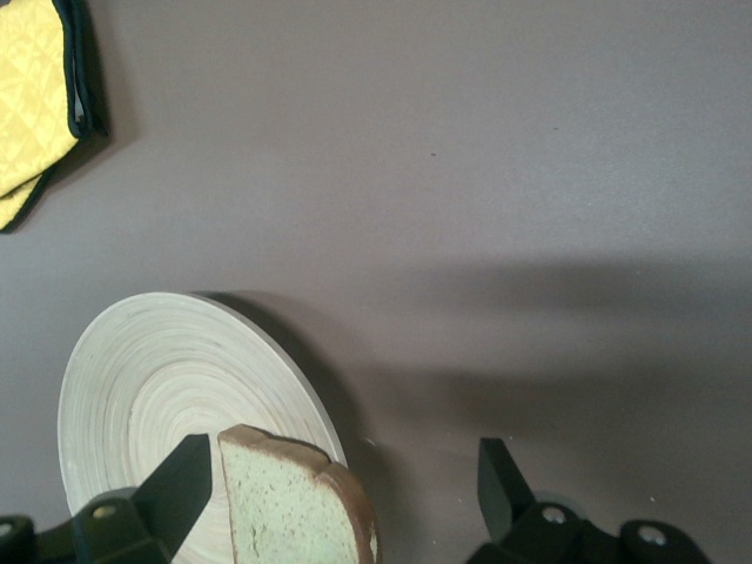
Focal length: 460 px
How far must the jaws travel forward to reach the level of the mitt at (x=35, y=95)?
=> 266 mm
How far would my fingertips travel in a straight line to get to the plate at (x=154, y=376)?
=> 288 mm
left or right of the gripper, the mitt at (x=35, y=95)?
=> Left
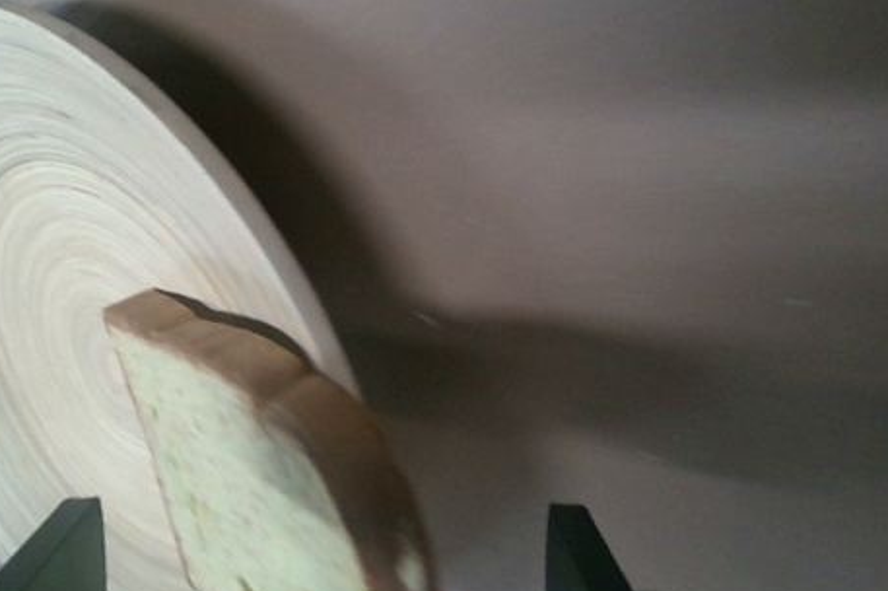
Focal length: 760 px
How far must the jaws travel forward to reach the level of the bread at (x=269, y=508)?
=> 30 mm
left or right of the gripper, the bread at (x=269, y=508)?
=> Left
